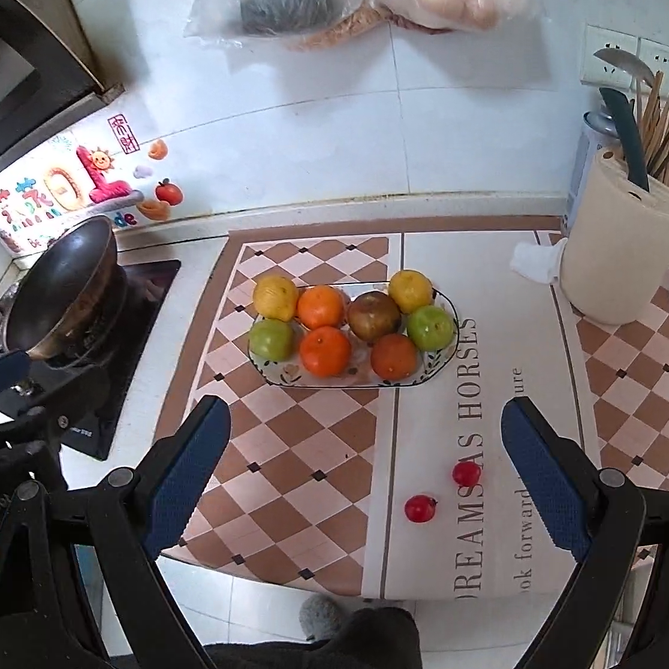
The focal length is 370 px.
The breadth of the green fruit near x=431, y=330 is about 5.1 cm.
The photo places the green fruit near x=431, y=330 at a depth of 42.2 cm.
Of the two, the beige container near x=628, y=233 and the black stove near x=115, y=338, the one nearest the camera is the beige container.
